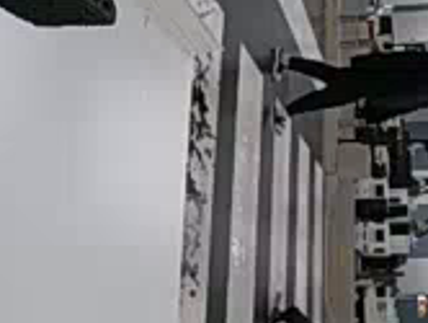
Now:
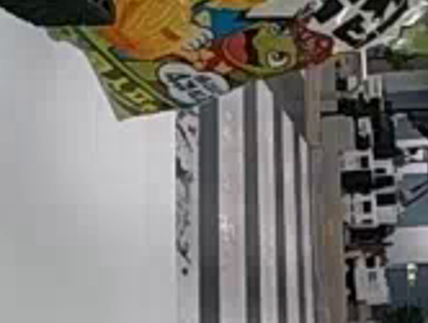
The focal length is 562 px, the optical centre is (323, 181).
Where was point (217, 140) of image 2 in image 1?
[233, 163]
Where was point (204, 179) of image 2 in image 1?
[218, 201]
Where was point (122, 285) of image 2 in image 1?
[122, 318]
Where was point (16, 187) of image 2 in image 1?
[19, 218]
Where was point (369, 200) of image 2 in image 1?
[383, 229]
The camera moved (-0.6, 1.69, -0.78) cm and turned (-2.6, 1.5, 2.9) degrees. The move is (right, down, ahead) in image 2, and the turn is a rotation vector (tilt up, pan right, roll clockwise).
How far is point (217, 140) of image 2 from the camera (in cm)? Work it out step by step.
In image 1: (233, 163)
Lens distortion: small
Corrected for the turn = (233, 163) rotated by (2.6, -1.5, -2.9) degrees = (216, 142)
Parallax in y = 142 - 140 = 2 px, too small to triangulate
Estimated depth ~ 335.9 cm
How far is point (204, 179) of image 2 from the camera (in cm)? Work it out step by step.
In image 1: (218, 201)
Lens distortion: small
Corrected for the turn = (218, 201) rotated by (2.6, -1.5, -2.9) degrees = (203, 181)
Parallax in y = 181 - 179 = 2 px, too small to triangulate
Estimated depth ~ 307.3 cm
